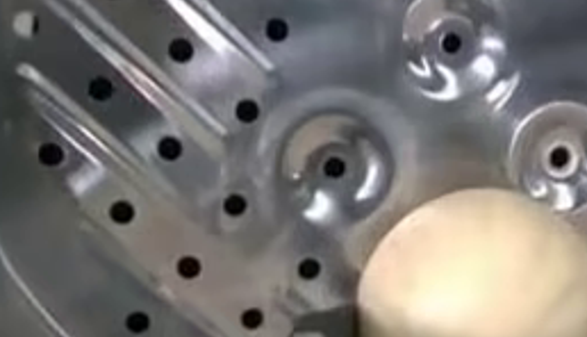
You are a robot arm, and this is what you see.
How far back from the lens is the spot at 217,210?
(A) 480 mm
(B) 232 mm
(C) 991 mm
(B)
distance from camera to the spot at 560,85?
(A) 229 mm
(B) 385 mm
(A)
Now find how far the spot at 560,85 is from the spot at 149,324.
(A) 94 mm
(B) 225 mm
(C) 145 mm
(D) 61 mm
(C)
